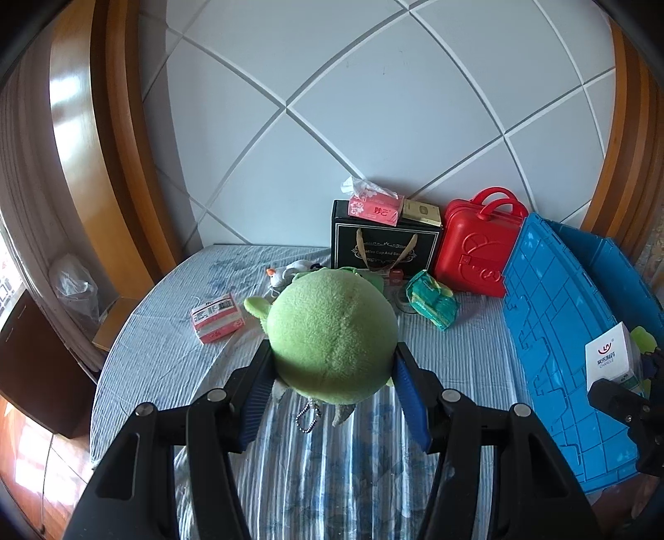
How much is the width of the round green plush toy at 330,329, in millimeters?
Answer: It's about 59 millimeters across.
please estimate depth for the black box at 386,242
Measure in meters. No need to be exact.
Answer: Estimated at 0.63 meters.
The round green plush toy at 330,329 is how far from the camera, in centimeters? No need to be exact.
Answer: It's roughly 10 centimeters from the lens.
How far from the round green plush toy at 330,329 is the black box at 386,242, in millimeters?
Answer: approx 561 millimeters
